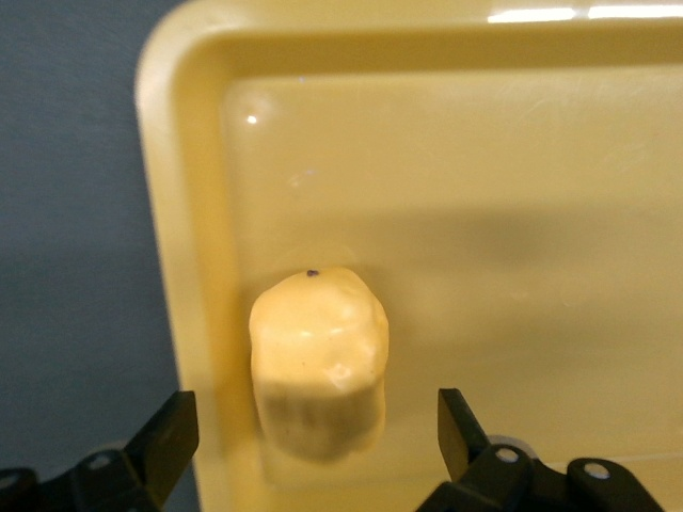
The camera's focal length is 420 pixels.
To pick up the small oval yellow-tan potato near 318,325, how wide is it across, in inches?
2.2 inches

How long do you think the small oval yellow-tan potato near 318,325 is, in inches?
3.2 inches

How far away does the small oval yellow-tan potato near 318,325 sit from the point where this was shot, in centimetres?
16.1 centimetres

